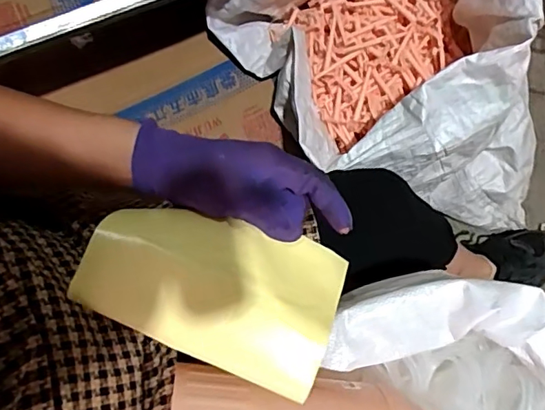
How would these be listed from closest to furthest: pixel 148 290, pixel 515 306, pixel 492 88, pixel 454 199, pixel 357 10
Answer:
pixel 148 290 < pixel 515 306 < pixel 492 88 < pixel 357 10 < pixel 454 199

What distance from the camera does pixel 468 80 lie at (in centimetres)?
67.1

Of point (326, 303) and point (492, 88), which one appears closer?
point (326, 303)

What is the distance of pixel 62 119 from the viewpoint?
39.4 cm

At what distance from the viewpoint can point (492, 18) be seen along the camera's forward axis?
698 mm

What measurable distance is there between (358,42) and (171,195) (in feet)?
1.78

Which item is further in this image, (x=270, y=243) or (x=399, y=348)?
(x=399, y=348)

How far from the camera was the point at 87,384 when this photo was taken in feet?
1.15

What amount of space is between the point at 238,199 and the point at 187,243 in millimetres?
51

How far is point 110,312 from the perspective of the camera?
35.6 cm

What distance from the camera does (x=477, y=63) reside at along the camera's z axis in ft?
2.13

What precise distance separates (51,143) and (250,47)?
578 millimetres

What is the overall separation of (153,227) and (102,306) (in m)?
0.07

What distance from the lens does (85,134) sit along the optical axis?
1.291 ft

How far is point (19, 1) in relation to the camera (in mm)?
833

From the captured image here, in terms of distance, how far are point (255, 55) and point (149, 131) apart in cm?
56.5

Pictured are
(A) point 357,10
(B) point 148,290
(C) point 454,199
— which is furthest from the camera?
(C) point 454,199

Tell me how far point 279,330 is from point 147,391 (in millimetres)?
144

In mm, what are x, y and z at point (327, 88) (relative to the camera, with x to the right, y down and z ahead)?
(91, -193, 823)

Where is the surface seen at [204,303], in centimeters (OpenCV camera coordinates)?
(-4.9, 7.1, 35.5)

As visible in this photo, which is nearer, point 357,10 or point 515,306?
point 515,306

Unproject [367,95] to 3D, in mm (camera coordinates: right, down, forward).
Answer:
(155, -179, 815)

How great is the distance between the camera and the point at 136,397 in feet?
1.26
